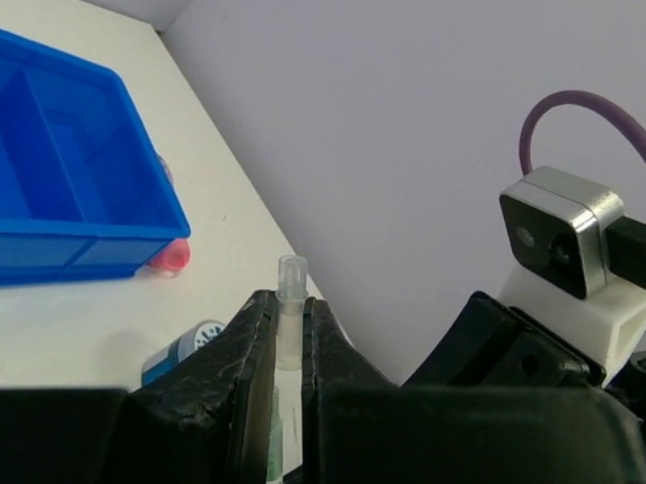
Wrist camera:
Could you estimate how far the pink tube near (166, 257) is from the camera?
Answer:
20 in.
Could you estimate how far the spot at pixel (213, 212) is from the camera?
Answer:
27 in.
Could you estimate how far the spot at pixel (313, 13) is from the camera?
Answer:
30 in.
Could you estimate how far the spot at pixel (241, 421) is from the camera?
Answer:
3 in.
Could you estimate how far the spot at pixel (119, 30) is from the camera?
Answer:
29 in.
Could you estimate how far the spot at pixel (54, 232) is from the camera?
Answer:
14 in.
